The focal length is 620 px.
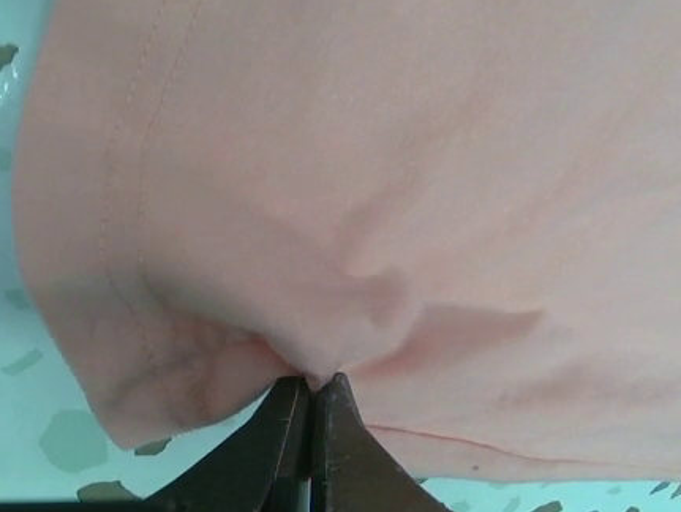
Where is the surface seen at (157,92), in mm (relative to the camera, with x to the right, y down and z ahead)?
(-39, -35, 133)

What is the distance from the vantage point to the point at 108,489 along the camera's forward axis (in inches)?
7.19

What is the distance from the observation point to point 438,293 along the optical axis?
0.602 feet

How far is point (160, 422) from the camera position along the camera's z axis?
17.0cm

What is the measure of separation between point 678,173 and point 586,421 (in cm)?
10.3

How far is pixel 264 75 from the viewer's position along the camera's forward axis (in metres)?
0.139

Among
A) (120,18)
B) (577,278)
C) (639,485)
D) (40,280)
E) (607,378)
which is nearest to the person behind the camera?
(120,18)

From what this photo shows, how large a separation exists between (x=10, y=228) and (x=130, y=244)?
2.6 centimetres

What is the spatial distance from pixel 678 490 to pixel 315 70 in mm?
285

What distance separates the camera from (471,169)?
0.165 metres

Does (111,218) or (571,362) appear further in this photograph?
(571,362)

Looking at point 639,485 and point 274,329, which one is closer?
point 274,329

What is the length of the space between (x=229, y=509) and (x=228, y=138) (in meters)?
0.093

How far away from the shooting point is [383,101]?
15.0 centimetres

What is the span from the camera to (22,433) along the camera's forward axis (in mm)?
164

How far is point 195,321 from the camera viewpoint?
0.519 feet

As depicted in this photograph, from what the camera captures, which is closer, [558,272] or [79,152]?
[79,152]

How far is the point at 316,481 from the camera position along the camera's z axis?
0.274ft

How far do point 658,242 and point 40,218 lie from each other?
184 mm

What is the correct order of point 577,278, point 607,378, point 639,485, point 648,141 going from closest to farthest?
point 648,141 → point 577,278 → point 607,378 → point 639,485

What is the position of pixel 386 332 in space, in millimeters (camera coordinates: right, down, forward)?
(13, 22, 179)

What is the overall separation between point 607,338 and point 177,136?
0.541 ft

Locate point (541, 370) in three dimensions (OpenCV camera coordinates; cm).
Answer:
(7.0, 4.0, 21.3)
